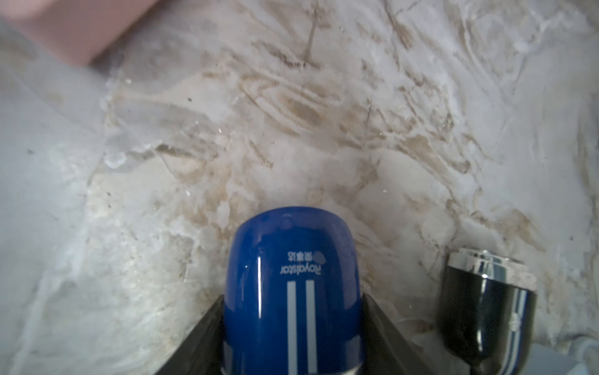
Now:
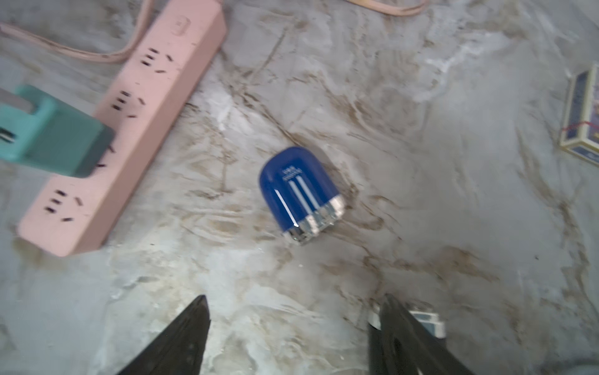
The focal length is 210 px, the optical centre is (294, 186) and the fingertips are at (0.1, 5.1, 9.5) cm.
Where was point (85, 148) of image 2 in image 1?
out of view
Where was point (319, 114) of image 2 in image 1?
[430, 15]
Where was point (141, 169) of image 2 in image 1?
out of view
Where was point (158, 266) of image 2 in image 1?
[196, 136]
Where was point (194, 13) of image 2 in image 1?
out of view
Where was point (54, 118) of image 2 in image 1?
out of view
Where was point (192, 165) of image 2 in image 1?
[268, 5]
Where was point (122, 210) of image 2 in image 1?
[141, 25]
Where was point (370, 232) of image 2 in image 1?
[457, 173]
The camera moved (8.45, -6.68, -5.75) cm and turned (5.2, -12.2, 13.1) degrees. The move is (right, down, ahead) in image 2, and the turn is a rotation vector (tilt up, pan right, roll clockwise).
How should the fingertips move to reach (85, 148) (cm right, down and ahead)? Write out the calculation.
Same point in image 1: out of view, so can't triangulate
Estimated depth ~ 14.7 cm
Right of the camera ~ -14.7 cm
Down from the camera ~ -2.5 cm
Offset = (right, down, depth) - fingertips = (-14.7, -2.5, 14.7) - (0.1, 5.1, 9.5) = (-14.8, -7.6, 5.2) cm
Between the fingers? no
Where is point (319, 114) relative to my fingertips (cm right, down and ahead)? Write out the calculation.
Same point in image 1: (430, 15)
Lens distortion: small
Without the rotation = (430, 15) rotated by (-5.2, 12.2, -13.1) degrees = (442, -10)
Parallax in y = -10 - 114 = -124 px
Pixels from centre = -10 - 186 = -196 px
Depth = (focal length * move down - pixels from centre * move ahead) / parallax = (210 * (-6.68) - (-196) * (-5.75)) / (-124) = (-1402.8 - 1127) / (-124) = -2529.8 / (-124) = 20.4 cm
Right of the camera ~ 2.4 cm
Down from the camera ~ -6.5 cm
Offset = (right, down, depth) - fingertips = (2.4, -6.5, 20.4) - (0.1, 5.1, 9.5) = (2.3, -11.6, 10.9) cm
Between the fingers? no
